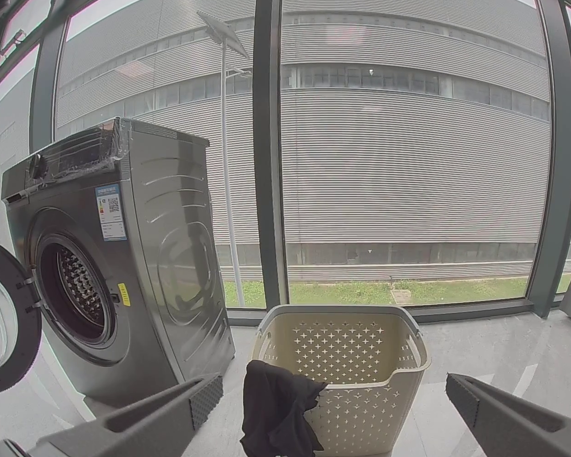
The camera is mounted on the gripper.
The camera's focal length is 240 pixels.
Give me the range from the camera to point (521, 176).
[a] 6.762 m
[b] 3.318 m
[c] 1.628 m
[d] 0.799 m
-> d
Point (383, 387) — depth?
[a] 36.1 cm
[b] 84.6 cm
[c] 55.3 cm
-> a
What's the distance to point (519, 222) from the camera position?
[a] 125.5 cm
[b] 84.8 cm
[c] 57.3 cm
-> b
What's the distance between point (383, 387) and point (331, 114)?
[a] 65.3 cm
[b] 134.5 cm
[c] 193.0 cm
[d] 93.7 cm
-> d
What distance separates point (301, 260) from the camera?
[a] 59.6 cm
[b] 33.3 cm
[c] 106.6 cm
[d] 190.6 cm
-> c
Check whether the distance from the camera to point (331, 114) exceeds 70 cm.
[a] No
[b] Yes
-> b
